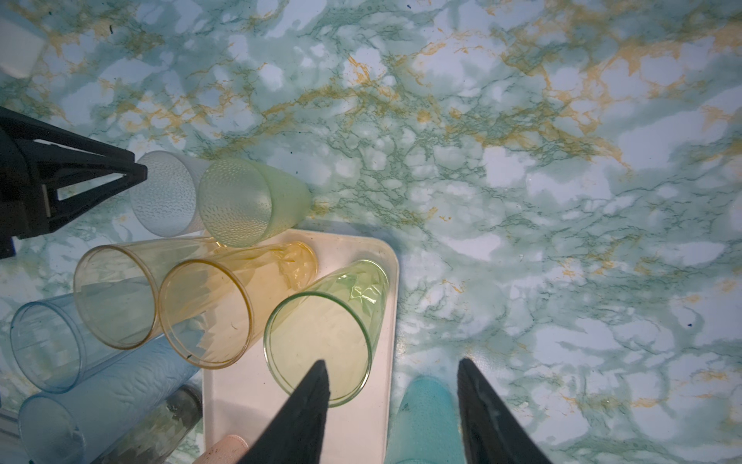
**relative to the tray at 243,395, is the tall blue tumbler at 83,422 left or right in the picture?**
Left.

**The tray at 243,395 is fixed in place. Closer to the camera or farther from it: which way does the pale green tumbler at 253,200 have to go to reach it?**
Farther.

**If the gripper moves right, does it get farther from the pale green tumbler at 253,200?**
Yes.

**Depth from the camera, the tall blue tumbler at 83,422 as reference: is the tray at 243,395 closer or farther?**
Farther.

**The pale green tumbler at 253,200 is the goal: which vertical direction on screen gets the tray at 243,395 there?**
Up.

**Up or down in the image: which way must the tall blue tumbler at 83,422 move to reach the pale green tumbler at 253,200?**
Up.

